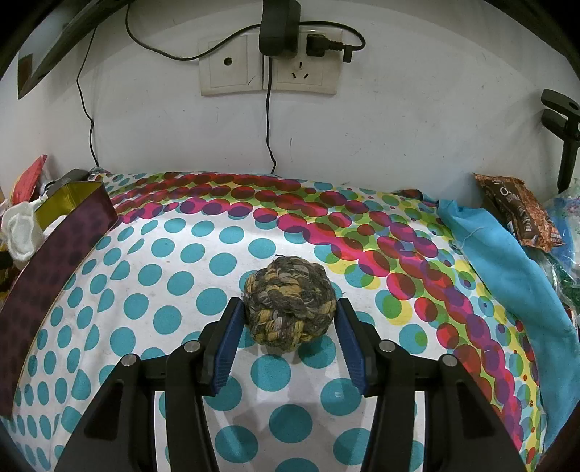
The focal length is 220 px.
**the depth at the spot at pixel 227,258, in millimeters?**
179 millimeters

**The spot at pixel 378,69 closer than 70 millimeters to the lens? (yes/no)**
No

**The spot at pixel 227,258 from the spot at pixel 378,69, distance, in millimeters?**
245 millimeters

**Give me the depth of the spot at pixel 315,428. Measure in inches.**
3.7 inches

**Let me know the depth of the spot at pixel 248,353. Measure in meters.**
0.126 meters

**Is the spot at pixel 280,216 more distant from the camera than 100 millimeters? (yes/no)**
Yes

